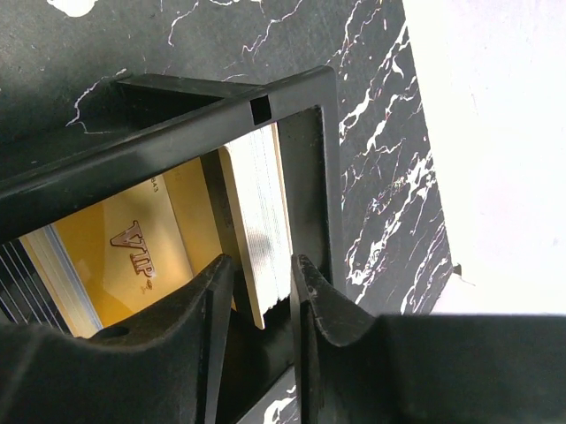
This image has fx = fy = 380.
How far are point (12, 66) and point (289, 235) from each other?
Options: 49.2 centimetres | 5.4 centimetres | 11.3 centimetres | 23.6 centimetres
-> 11.3 centimetres
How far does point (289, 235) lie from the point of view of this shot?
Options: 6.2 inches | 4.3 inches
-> 6.2 inches
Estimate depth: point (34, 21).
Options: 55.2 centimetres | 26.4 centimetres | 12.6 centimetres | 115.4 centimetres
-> 12.6 centimetres
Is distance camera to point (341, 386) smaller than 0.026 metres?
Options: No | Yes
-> No
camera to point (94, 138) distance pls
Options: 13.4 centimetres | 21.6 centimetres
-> 13.4 centimetres
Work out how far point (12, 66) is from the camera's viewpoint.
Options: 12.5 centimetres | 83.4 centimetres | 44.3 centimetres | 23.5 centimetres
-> 12.5 centimetres
